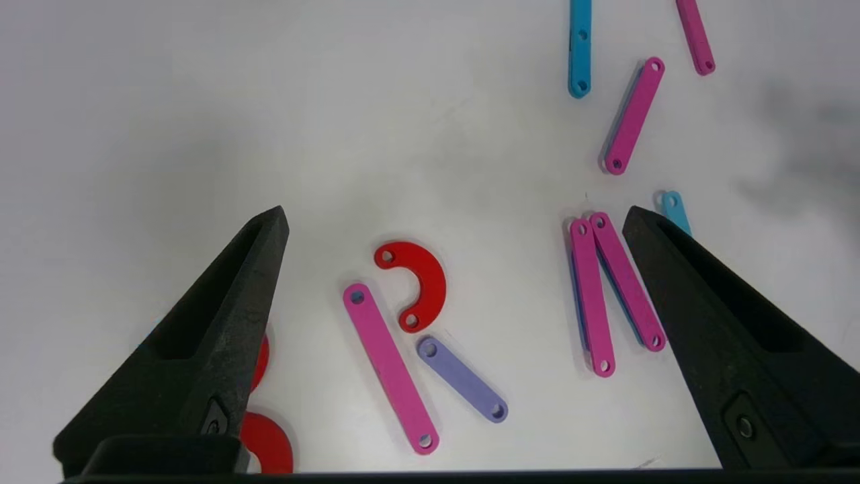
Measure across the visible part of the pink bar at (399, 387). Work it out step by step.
Real size ≈ 13.0 cm
Edges: (351, 286), (430, 452)
Apparent size = sqrt((430 - 351)^2 + (452 - 286)^2) = 184 px
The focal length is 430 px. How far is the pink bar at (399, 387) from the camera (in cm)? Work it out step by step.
Distance from the camera = focal length * real size / apparent size = 430 * 13.0 / 184 = 30.4 cm
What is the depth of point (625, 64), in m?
0.415
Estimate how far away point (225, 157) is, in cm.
30.7
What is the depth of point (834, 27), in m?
0.504
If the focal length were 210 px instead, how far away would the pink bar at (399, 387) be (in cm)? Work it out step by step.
Distance from the camera = focal length * real size / apparent size = 210 * 13.0 / 184 = 14.8 cm
